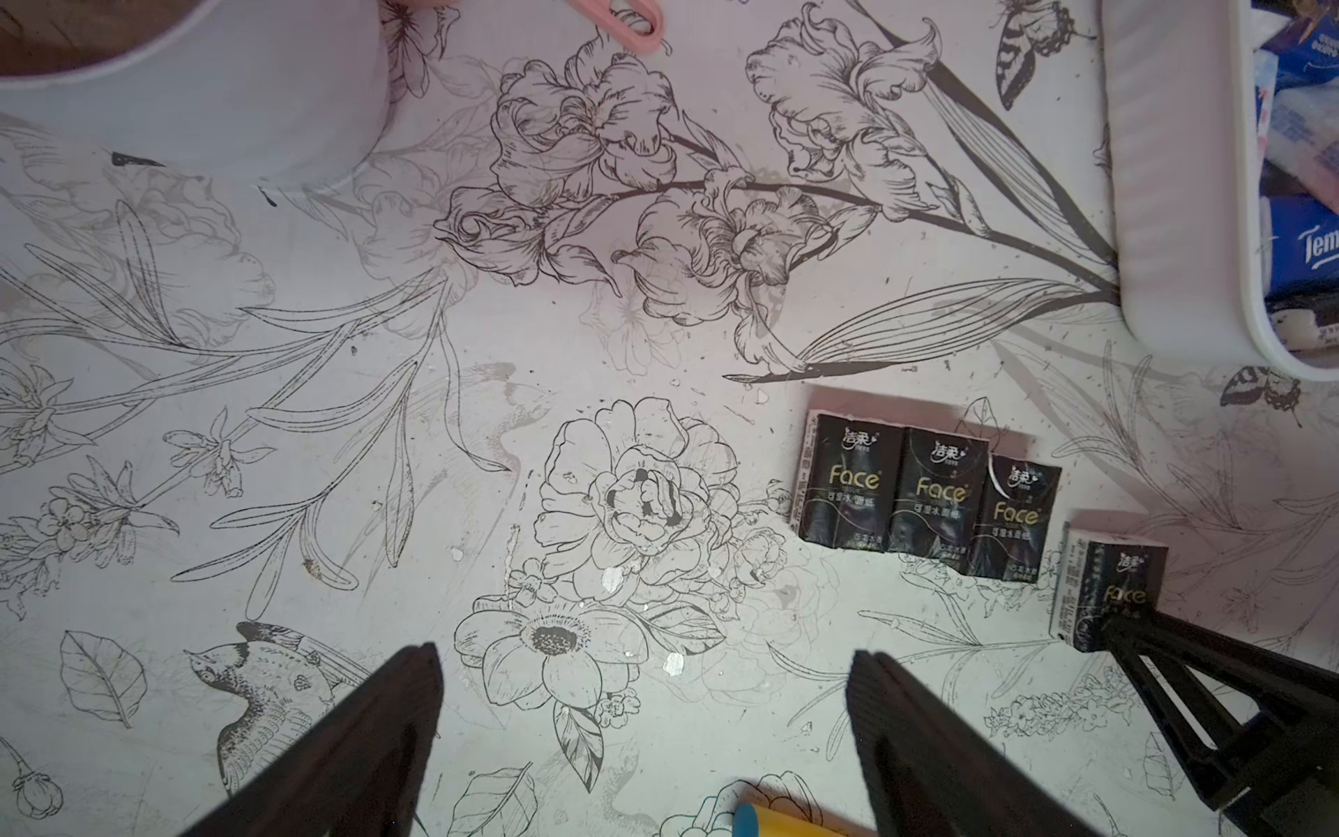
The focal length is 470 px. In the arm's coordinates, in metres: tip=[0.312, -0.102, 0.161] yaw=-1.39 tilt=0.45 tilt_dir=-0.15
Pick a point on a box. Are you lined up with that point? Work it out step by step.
Box: pixel (1113, 568)
Where the gripper would land: (606, 503)
Gap right in the picture ~ 0.275 m
Gap up in the picture ~ -0.038 m
Picture right, in the arm's axes = (cos(yaw), sin(yaw)) = (cos(-1.39), sin(-1.39)) = (0.180, -0.984)
Picture up, in the arm's axes = (-sin(yaw), cos(yaw)) = (0.984, 0.180)
Move = gap right * picture right + gap up * picture up = 0.275 * (0.180, -0.984) + (-0.038) * (0.984, 0.180) = (0.012, -0.277) m
Goal = tip + move = (0.312, -0.102) + (0.012, -0.277) = (0.324, -0.379) m
Distance to move = sqrt(0.012**2 + (-0.277)**2) = 0.277 m
Lined up (within 0.02 m)? 0.277 >= 0.02, so no
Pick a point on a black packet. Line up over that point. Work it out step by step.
Black packet: pixel (1011, 518)
Where the gripper would land: (606, 503)
Gap right in the picture ~ 0.212 m
Gap up in the picture ~ -0.010 m
Picture right, in the arm's axes = (cos(yaw), sin(yaw)) = (cos(-1.39), sin(-1.39)) = (0.180, -0.984)
Picture up, in the arm's axes = (-sin(yaw), cos(yaw)) = (0.984, 0.180)
Move = gap right * picture right + gap up * picture up = 0.212 * (0.180, -0.984) + (-0.010) * (0.984, 0.180) = (0.028, -0.210) m
Goal = tip + move = (0.312, -0.102) + (0.028, -0.210) = (0.340, -0.312) m
Distance to move = sqrt(0.028**2 + (-0.210)**2) = 0.212 m
Lined up already (within 0.02 m)? 0.212 >= 0.02, so no
